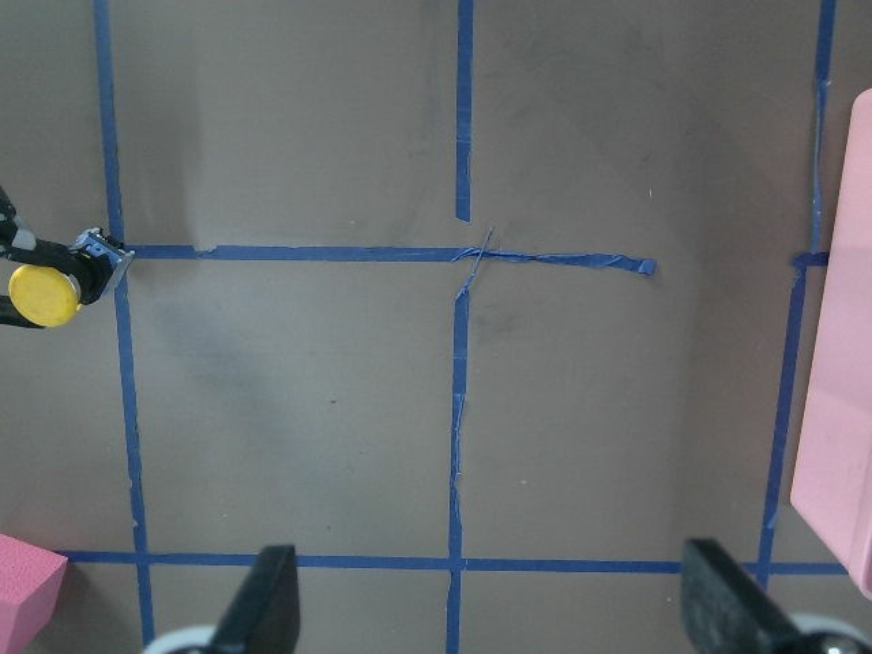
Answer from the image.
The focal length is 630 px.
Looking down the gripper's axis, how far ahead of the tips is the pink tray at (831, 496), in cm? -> 24.7
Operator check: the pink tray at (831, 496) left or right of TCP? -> right
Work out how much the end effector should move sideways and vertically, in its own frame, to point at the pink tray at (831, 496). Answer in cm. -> 24.2 to the right, 7.7 down
